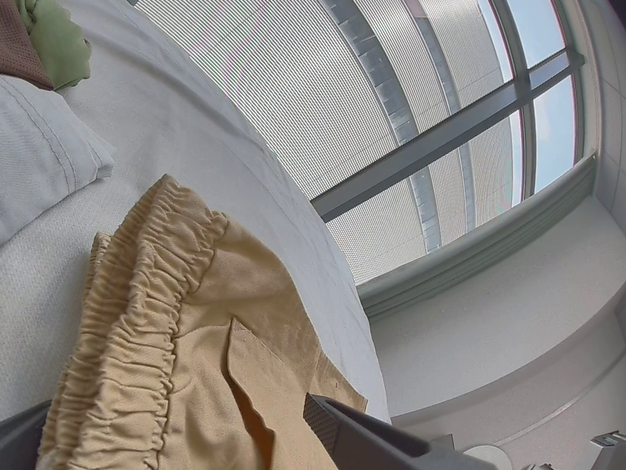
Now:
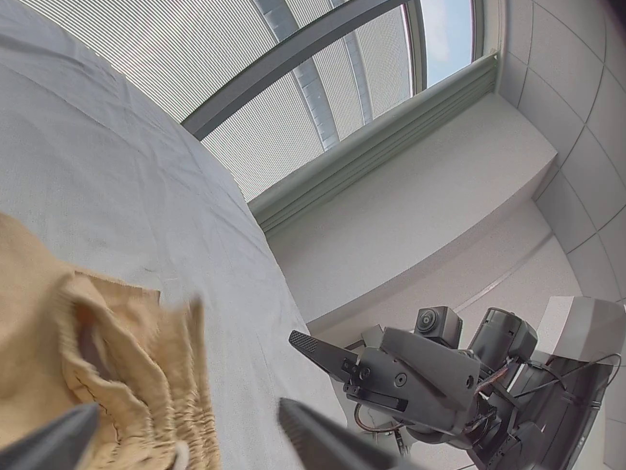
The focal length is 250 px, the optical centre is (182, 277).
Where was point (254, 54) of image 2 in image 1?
[377, 155]
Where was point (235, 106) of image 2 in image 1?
[354, 203]
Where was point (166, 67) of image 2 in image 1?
[300, 158]
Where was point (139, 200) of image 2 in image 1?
[315, 308]
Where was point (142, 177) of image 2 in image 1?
[310, 284]
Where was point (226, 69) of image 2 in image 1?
[350, 166]
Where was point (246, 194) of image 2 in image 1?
[346, 284]
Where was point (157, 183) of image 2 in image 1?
[317, 289]
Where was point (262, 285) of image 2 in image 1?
[369, 386]
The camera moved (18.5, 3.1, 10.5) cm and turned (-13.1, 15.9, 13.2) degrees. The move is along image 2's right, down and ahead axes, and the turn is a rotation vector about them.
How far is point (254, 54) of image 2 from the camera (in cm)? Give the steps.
Same point in image 1: (377, 155)
Lens distortion: too large to triangulate
Depth by eye ≈ 96.3 cm
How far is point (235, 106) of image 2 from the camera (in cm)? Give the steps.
Same point in image 1: (354, 203)
Lens distortion: too large to triangulate
Depth by eye ≈ 110.7 cm
